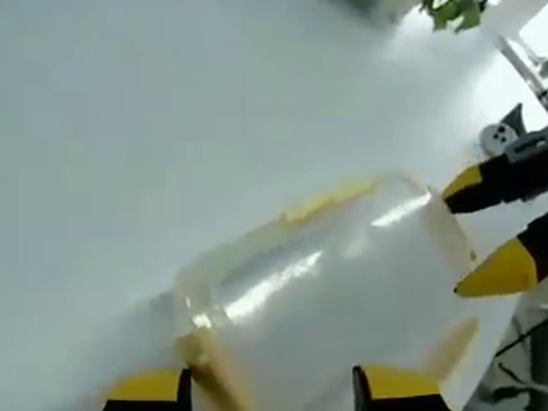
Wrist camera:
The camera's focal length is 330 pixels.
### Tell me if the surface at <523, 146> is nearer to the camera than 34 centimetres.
yes

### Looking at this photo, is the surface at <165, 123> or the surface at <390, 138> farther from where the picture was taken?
surface at <390, 138>

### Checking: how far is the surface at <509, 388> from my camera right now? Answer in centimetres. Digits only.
95.5

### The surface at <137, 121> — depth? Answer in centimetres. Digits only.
22.3

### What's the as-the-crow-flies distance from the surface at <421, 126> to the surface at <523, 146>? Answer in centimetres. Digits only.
22.4

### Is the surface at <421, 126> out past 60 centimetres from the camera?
no

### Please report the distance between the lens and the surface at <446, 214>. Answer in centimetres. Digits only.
21.3

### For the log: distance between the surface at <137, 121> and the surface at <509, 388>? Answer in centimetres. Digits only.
155.1

